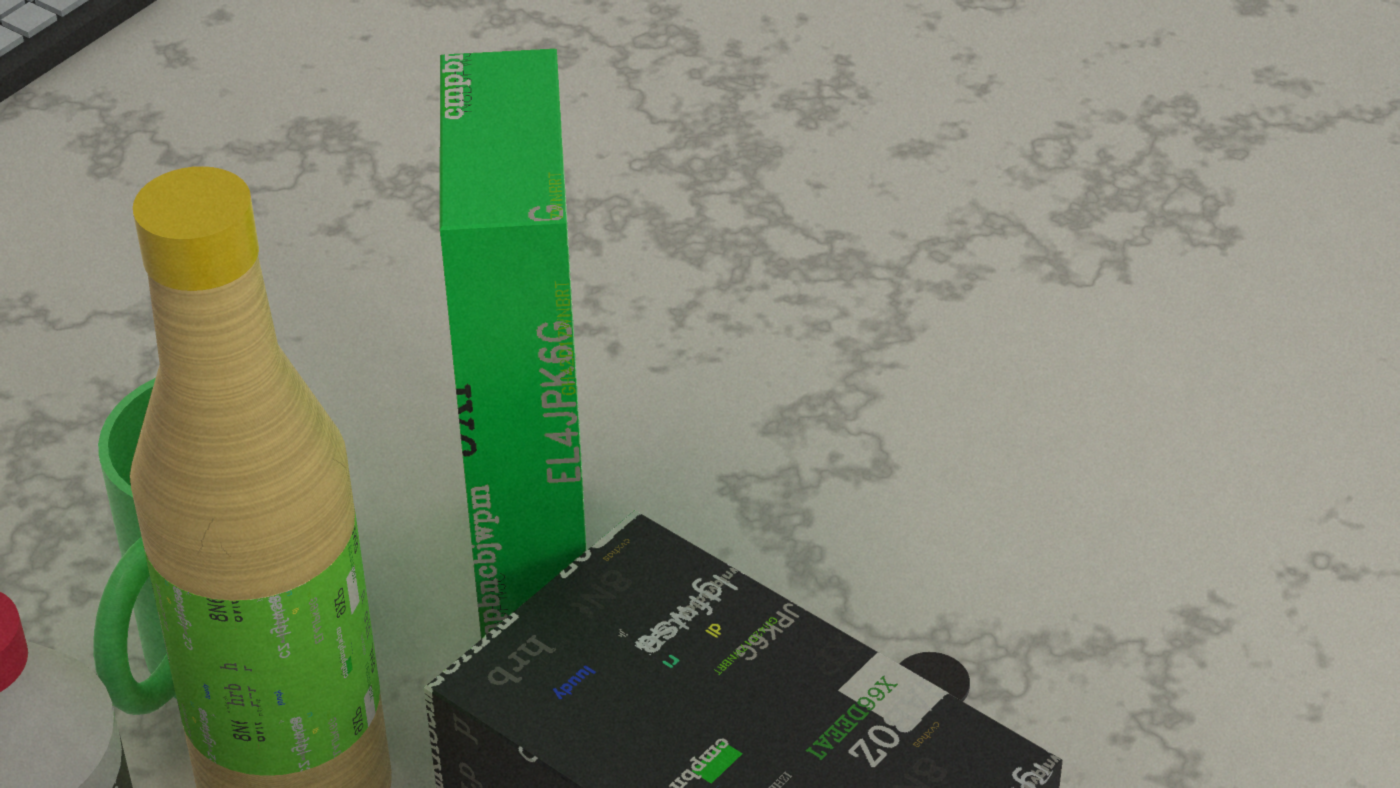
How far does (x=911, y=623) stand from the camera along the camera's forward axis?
890 mm

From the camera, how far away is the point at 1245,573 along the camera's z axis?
2.969 ft

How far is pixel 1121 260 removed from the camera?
1.027 m

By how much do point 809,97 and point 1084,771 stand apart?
36.5 cm

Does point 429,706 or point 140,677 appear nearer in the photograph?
point 429,706

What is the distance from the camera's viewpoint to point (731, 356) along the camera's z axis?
0.990m

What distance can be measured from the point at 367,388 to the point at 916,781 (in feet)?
0.993

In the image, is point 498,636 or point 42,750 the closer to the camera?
point 42,750

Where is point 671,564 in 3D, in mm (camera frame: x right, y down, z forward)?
(-9, 52, 830)

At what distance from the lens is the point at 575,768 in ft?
2.528

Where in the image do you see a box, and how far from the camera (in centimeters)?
(511, 320), 77.5 centimeters

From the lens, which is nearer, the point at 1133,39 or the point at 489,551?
the point at 489,551

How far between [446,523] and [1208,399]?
0.907 ft

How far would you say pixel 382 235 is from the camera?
3.428ft

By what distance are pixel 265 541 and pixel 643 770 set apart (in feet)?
0.420

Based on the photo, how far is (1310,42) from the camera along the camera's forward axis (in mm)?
1132

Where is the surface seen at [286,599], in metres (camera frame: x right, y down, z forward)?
(-0.115, 0.057, 0.748)

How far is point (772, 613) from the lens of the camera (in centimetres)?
81.4
